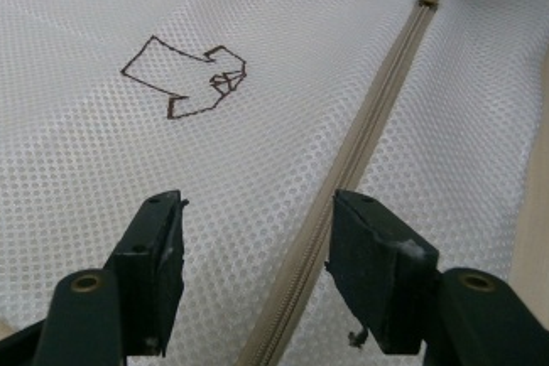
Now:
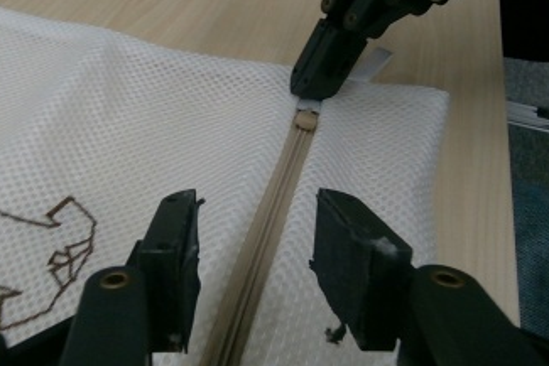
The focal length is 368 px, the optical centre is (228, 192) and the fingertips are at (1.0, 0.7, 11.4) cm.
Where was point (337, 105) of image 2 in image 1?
out of view
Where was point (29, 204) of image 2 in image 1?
[191, 45]
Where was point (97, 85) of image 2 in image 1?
out of view
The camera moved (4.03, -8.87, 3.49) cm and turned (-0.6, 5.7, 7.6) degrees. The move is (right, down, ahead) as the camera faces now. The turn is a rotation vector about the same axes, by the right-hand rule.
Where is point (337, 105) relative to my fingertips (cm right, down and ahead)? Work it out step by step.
Match in image 1: out of view, so can't triangulate
Depth ≈ 20.4 cm
Right of the camera = (x − centre x) × depth ÷ focal length = (337 − 228) × 20.4 ÷ 368 = 6.0 cm
Down from the camera = (y − centre y) × depth ÷ focal length = (105 − 192) × 20.4 ÷ 368 = -4.8 cm
Offset = (right, down, depth) − fingertips = (6.0, -4.8, 20.4) − (1.0, 0.7, 11.4) = (5.0, -5.5, 9.0) cm
Between the fingers? no
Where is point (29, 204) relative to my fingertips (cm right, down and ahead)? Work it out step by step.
Match in image 1: (191, 45)
Lens distortion: small
Corrected for the turn = (191, 45) rotated by (0.6, -5.7, -7.6) degrees = (133, 47)
Disparity in y = 47 − 204 = -157 px
Pixels from centre = 47 − 192 = -145 px
Depth = (focal length × move down − pixels from centre × move ahead) ÷ disparity = (368 × (-8.87) − (-145) × 3.49) ÷ (-157) = (-3264.16 − (-506.05)) ÷ (-157) = -2758.11 ÷ (-157) = 17.6 cm
Right of the camera = (x − centre x) × depth ÷ focal length = (29 − 228) × 17.6 ÷ 368 = -9.5 cm
Down from the camera = (y − centre y) × depth ÷ focal length = (204 − 192) × 17.6 ÷ 368 = 0.6 cm
Offset = (right, down, depth) − fingertips = (-9.5, 0.6, 17.6) − (1.0, 0.7, 11.4) = (-10.5, -0.1, 6.2) cm
Between the fingers? no
